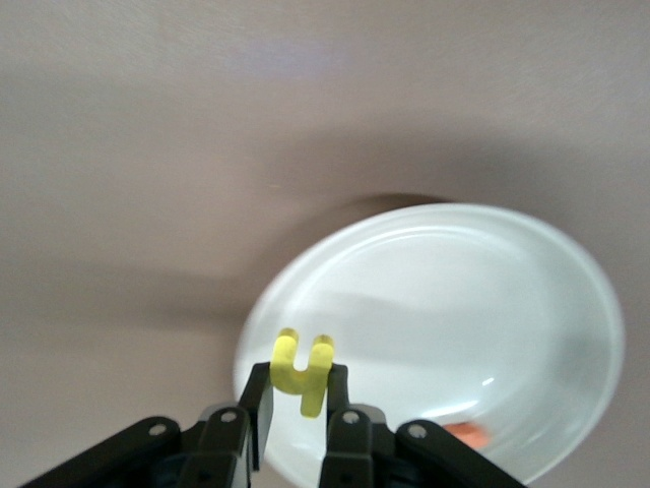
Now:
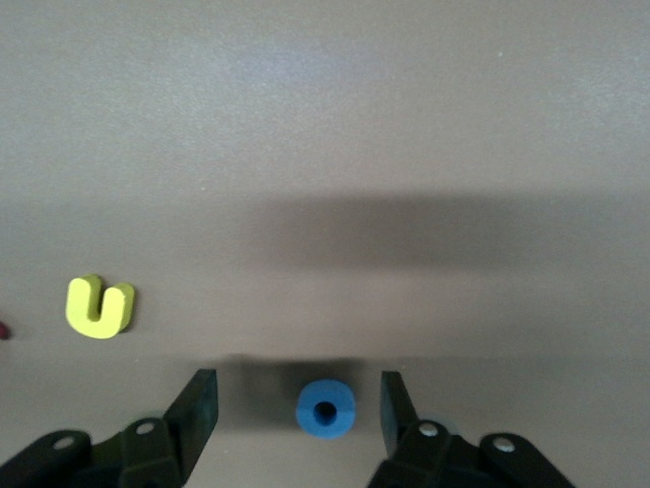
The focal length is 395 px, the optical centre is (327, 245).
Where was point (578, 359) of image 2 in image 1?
[39, 344]
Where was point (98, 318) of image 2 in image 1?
out of view
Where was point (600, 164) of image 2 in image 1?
[19, 209]
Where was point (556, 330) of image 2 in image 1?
[17, 322]
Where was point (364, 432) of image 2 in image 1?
out of view
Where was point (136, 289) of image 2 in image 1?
out of view
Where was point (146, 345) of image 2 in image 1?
out of view
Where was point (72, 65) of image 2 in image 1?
out of view
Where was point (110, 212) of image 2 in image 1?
out of view
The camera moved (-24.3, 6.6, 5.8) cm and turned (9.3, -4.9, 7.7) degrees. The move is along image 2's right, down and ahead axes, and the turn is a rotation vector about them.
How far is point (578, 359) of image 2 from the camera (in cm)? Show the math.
Same point in image 1: (39, 344)
Lens distortion: small
Without the rotation = (39, 344) rotated by (-9.3, 4.9, -7.7) degrees = (92, 444)
Parallax in x = 92 − 578 = -486 px
Pixels from centre = 92 − 327 = -235 px
Depth = (focal length × move right − pixels from centre × move ahead) ÷ parallax = (395 × (-24.3) − (-235) × 5.8) ÷ (-486) = (-9598.5 − (-1363)) ÷ (-486) = -8235.5 ÷ (-486) = 16.9 cm
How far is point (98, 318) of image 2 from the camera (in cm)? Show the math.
Same point in image 1: out of view, so can't triangulate
Depth by eye ≈ 16.3 cm
